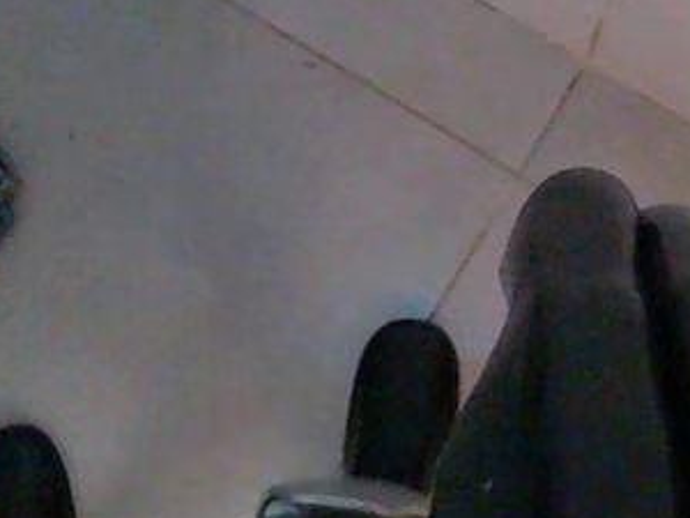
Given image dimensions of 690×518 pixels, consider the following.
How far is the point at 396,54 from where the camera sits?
65.0 centimetres

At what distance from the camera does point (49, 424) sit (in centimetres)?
67.2

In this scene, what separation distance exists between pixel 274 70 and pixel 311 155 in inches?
2.62

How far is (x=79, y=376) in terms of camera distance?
0.671 metres

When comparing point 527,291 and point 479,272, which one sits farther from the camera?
point 479,272

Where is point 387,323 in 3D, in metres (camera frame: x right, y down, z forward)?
(0.030, 0.044, 0.637)

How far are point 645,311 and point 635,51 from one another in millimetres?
511

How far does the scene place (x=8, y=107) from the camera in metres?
0.689

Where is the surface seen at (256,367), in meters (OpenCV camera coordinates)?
(-0.058, 0.073, 0.655)

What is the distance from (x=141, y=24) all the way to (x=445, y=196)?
24.9 cm

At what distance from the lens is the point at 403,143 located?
647mm

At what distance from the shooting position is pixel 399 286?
2.110 feet

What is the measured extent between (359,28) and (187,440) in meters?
0.306

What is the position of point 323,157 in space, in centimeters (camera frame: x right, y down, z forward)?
(-1.4, -7.0, 65.6)

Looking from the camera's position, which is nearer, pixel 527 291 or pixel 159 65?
pixel 527 291

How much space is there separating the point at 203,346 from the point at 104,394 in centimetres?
7.3

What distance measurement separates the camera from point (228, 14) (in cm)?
67.2

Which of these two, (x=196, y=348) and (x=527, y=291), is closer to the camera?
(x=527, y=291)

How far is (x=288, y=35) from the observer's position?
0.664 m

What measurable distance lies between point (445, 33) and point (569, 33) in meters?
0.094

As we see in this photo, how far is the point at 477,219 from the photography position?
0.636 metres
